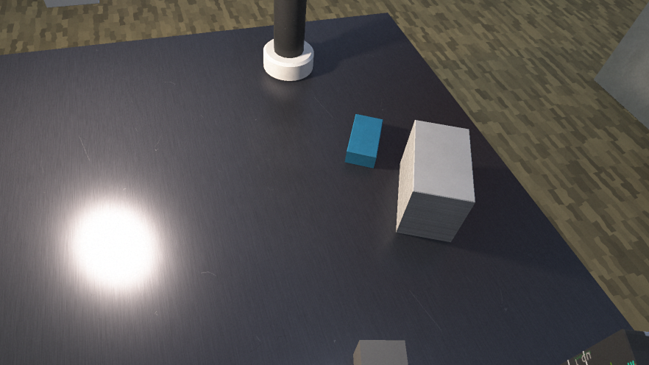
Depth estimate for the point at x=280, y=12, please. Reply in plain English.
That's 630 mm.

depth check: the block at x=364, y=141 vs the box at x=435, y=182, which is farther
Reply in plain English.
the block

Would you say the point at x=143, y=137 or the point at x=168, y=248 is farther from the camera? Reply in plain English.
The point at x=143, y=137, it's more distant.

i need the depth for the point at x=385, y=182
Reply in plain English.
589 mm from the camera.

